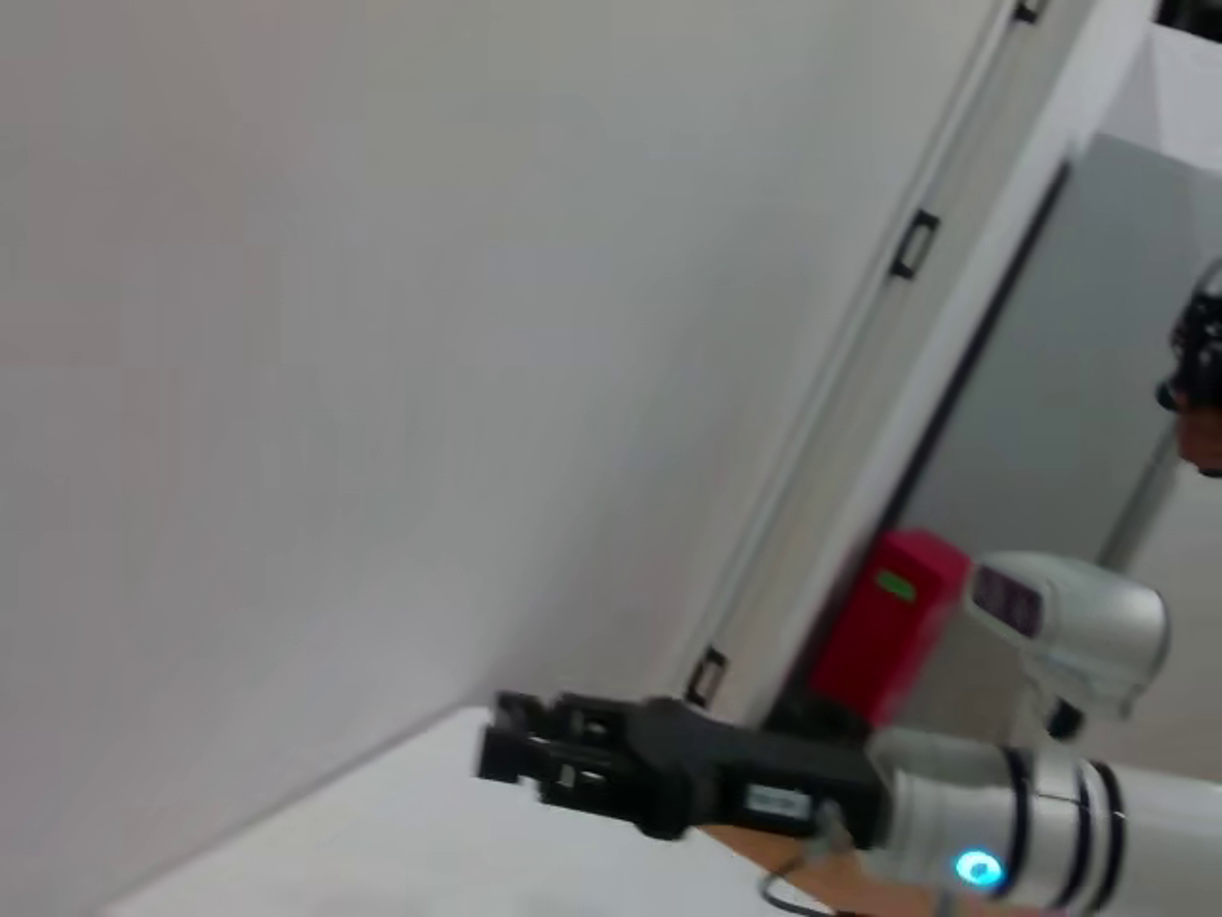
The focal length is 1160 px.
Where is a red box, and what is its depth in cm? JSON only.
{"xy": [890, 612], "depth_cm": 259.0}
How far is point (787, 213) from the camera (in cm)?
88.8
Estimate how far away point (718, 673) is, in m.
2.069
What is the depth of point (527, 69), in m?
0.486
